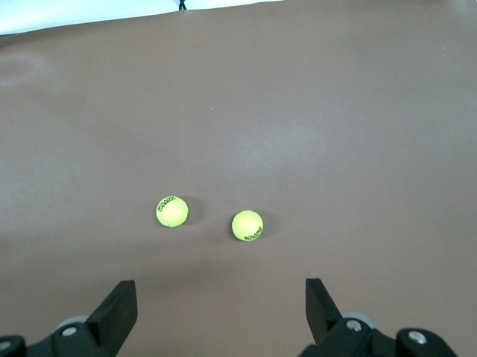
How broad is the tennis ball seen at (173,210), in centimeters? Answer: 6.6cm.
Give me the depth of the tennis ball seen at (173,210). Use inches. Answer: 23.9in.
